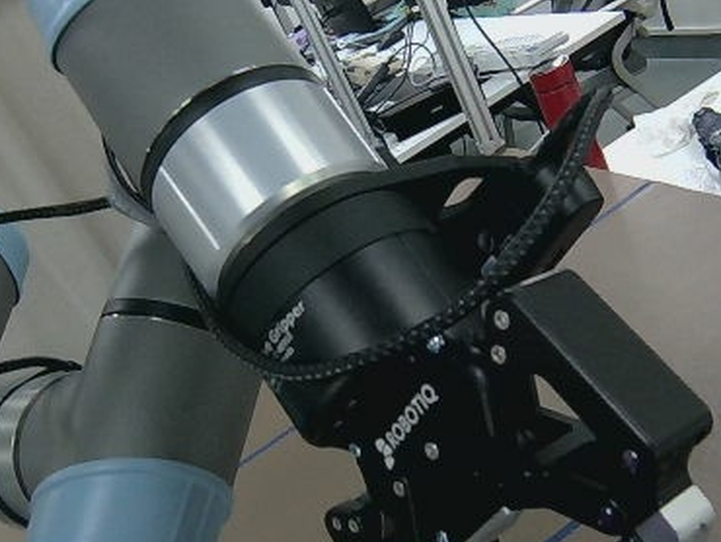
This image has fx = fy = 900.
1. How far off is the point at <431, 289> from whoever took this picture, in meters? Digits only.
0.289
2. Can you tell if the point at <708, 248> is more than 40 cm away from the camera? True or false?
true
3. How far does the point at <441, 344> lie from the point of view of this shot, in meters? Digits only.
0.280
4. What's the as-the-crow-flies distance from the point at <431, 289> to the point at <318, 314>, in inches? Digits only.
1.5
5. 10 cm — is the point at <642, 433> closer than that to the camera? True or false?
false
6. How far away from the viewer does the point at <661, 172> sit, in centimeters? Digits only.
137.2
